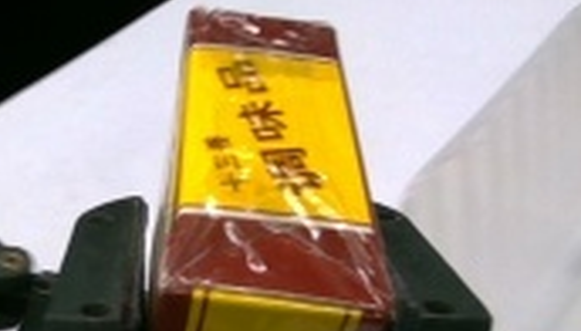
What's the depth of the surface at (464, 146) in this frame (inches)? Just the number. 8.1
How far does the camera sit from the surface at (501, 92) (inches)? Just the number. 8.6
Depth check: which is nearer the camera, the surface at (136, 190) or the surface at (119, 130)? surface at (136, 190)
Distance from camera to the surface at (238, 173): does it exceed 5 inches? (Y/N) N
